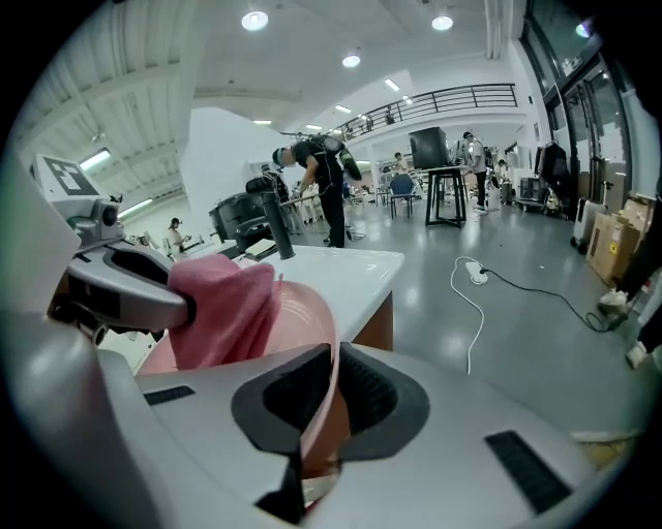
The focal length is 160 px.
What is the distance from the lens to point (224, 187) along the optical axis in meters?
2.42

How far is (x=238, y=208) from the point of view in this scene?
202.7 centimetres

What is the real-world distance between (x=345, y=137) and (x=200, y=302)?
6.63 metres

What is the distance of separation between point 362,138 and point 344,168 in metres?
4.36

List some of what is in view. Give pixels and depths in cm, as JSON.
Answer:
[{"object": "plate", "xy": [301, 309], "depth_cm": 16.8}]

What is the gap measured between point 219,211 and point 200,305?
2.85 metres

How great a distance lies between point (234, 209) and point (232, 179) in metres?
1.14

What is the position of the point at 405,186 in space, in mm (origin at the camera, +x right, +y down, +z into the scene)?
(1277, -1492, 2515)

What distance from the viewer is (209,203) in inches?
89.29

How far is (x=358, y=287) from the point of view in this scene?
0.773 ft

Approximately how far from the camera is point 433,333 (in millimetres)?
648

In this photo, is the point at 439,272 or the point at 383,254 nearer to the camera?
the point at 383,254

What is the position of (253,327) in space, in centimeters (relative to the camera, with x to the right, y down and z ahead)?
(-7.2, 5.2, 12.6)

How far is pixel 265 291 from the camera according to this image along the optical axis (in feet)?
0.46

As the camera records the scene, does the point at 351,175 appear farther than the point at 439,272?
Yes

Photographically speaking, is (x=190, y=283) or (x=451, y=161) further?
(x=451, y=161)

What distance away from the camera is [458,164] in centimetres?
132.3

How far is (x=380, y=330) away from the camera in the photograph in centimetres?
27.5
